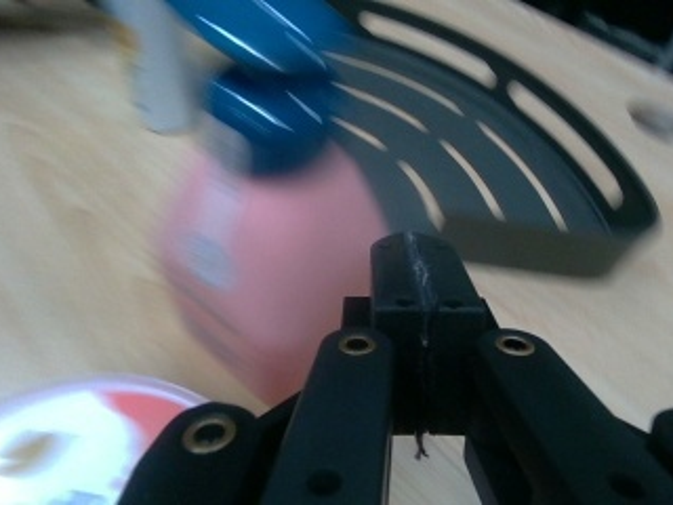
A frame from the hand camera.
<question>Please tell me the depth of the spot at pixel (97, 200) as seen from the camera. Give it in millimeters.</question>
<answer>Approx. 253 millimeters</answer>
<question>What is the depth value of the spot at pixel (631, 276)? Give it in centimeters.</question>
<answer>Approx. 25.7 centimeters</answer>
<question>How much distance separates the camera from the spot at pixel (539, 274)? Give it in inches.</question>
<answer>Approx. 9.8 inches</answer>
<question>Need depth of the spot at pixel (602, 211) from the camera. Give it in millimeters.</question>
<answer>Approx. 275 millimeters</answer>
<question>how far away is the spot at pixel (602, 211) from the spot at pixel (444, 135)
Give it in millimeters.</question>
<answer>Approx. 115 millimeters</answer>
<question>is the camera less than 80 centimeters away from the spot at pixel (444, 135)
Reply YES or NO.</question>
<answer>YES</answer>
